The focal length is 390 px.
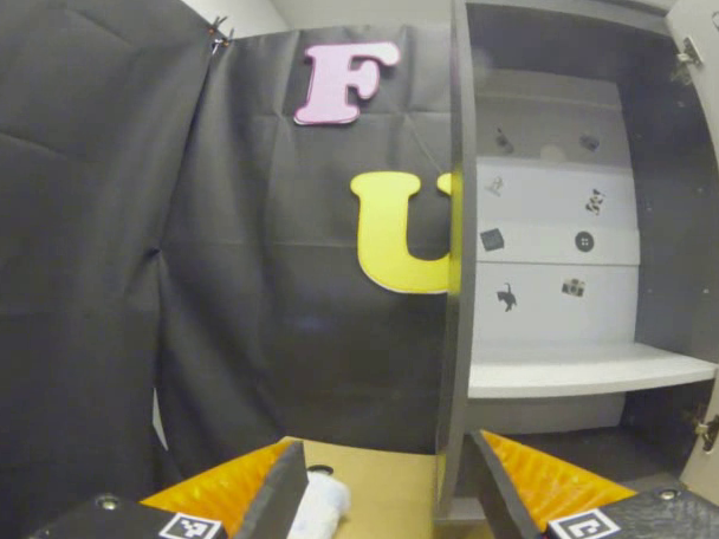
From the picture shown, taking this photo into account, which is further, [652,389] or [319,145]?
[319,145]

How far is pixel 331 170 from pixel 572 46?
0.674 meters

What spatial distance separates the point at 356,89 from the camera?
991 millimetres

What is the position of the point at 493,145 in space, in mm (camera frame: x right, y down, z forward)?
(273, -287, 701)

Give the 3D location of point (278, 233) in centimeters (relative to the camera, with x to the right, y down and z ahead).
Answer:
(-20.9, -10.3, 95.0)

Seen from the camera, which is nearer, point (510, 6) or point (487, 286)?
point (510, 6)

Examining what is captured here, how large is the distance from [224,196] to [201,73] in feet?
1.875

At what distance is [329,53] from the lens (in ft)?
3.370

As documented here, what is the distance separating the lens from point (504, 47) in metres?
0.580

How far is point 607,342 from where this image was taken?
2.019ft

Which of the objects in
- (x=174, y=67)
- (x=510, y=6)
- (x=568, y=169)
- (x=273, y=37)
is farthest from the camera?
(x=273, y=37)

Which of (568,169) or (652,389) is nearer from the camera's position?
(652,389)

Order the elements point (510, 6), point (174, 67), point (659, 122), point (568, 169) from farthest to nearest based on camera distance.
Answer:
point (174, 67) → point (568, 169) → point (659, 122) → point (510, 6)

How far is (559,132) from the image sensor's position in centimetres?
67.4

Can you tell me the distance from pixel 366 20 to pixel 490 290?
2.764m

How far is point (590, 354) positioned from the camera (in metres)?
0.528

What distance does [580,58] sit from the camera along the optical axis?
0.557m

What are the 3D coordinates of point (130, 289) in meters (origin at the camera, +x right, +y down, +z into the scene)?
(-0.602, 0.065, 0.864)

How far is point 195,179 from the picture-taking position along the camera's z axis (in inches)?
39.35

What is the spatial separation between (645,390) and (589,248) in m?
0.336

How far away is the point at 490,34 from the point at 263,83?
2.522ft

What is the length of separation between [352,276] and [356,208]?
189 mm

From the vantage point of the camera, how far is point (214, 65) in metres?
1.072
